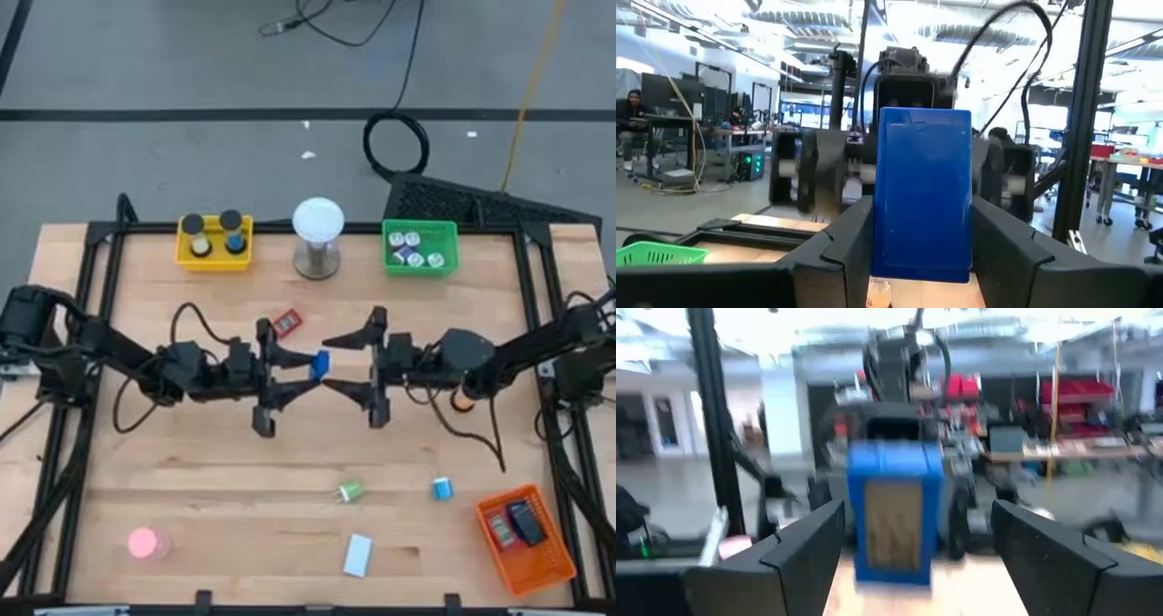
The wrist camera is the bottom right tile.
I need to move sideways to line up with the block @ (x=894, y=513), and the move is 0.9 cm left.
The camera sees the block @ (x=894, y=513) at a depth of 10.6 cm.
